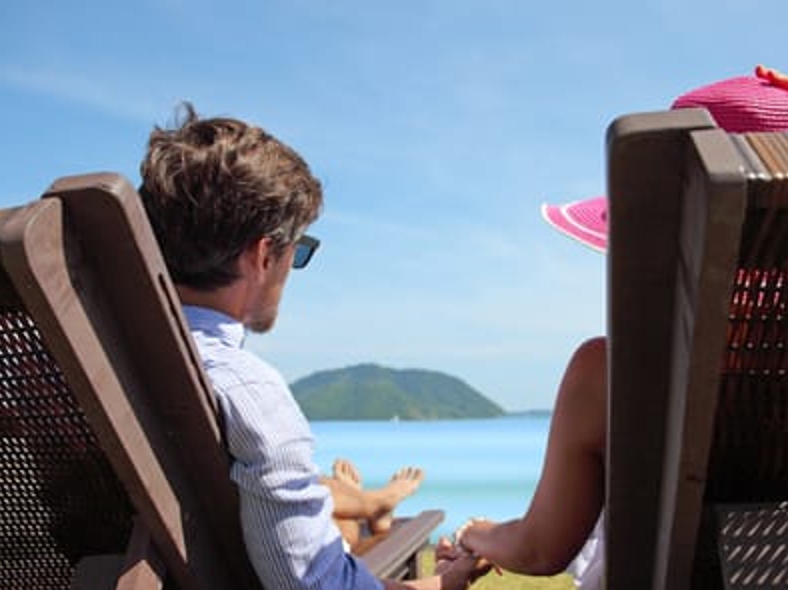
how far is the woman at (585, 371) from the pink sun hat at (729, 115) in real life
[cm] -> 28.8
